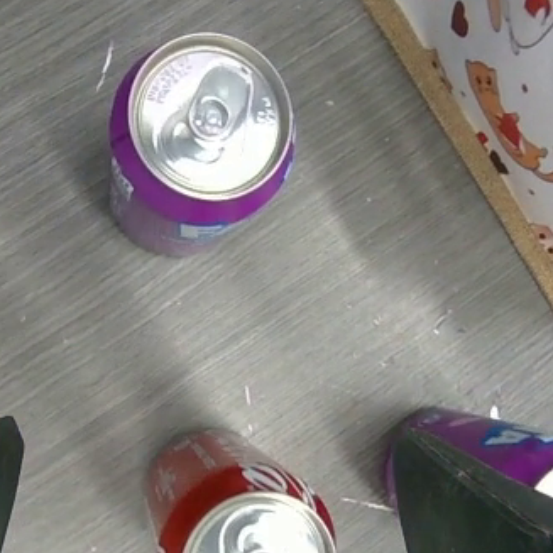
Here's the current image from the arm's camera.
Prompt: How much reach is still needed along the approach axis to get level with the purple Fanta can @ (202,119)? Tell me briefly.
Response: 11.4cm ahead.

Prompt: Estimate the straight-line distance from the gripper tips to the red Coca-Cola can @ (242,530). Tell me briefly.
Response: 8.1cm away.

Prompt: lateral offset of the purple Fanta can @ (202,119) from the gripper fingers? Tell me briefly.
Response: 0.2cm left to line up with the purple Fanta can @ (202,119).

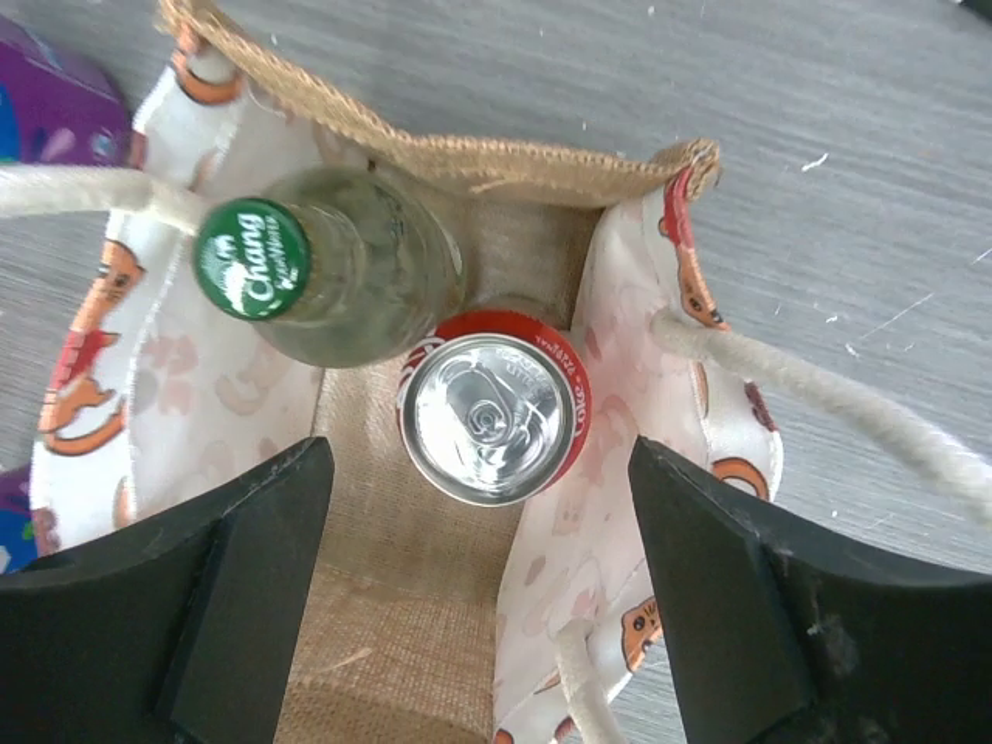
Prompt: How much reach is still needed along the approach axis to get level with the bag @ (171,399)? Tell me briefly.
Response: 4.2cm ahead.

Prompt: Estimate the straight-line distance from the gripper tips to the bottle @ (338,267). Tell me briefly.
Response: 5.6cm away.

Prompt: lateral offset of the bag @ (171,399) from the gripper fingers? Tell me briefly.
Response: 10.4cm left to line up with the bag @ (171,399).

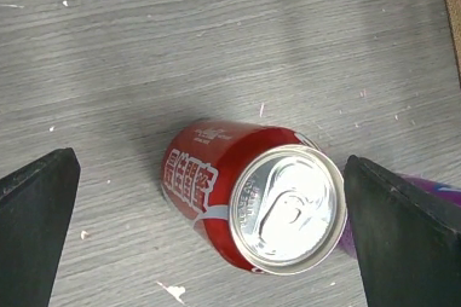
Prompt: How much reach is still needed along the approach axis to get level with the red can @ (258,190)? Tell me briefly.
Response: 1.2cm ahead.

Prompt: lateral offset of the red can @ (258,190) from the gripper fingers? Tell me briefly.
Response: 1.9cm right to line up with the red can @ (258,190).

